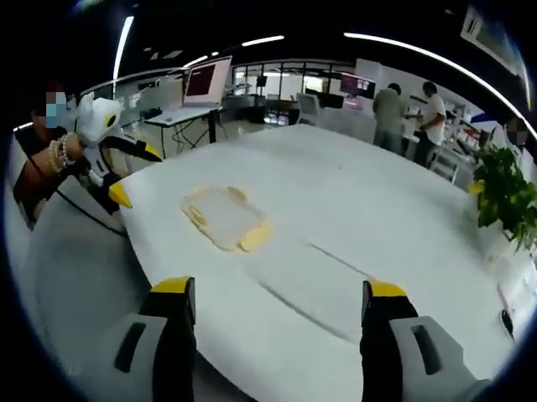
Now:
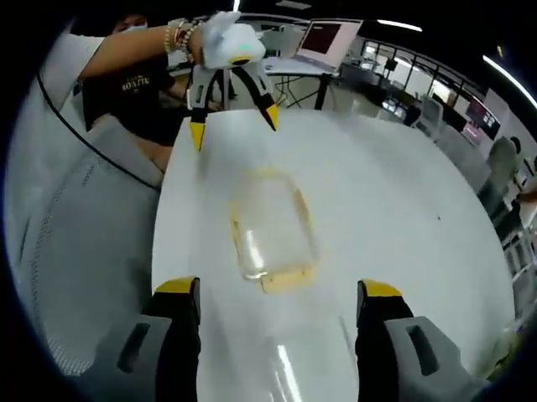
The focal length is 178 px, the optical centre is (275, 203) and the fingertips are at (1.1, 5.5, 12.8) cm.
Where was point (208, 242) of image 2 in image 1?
[185, 243]
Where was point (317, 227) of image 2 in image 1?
[255, 201]
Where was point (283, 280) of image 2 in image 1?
[252, 238]
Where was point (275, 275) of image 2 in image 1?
[246, 235]
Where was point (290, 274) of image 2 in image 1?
[254, 231]
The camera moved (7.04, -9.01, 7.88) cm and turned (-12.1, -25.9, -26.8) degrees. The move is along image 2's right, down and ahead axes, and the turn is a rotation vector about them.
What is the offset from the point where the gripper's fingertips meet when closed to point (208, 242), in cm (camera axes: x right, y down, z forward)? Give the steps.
In image 1: (185, 243)
Lens distortion: too large to triangulate
Depth ≈ 22.8 cm
Right of the camera ≈ -9.2 cm
Down from the camera ≈ 5.3 cm
Offset = (right, down, depth) - fingertips = (-9.2, 5.3, 22.8) - (1.1, 5.5, 12.8) = (-10.3, -0.2, 10.0) cm
Between the fingers? no
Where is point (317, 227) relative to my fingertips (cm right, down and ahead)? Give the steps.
In image 1: (255, 201)
Lens distortion: small
With the camera's turn undone = (255, 201) rotated by (12.1, 25.9, 26.8) degrees = (349, 173)
Shift in y = 173 - 227 = -54 px
Pixels from centre = 173 - 203 = -30 px
Depth = (focal length × move down - pixels from centre × move ahead) / shift = (178 × (-9.01) - (-30) × 7.88) / (-54) = (-1603.78 - (-236.4)) / (-54) = -1367.38 / (-54) = 25.3 cm
Right of the camera ≈ 6.1 cm
Down from the camera ≈ 3.4 cm
Offset = (right, down, depth) - fingertips = (6.1, 3.4, 25.3) - (1.1, 5.5, 12.8) = (5.0, -2.1, 12.5) cm
Between the fingers? no
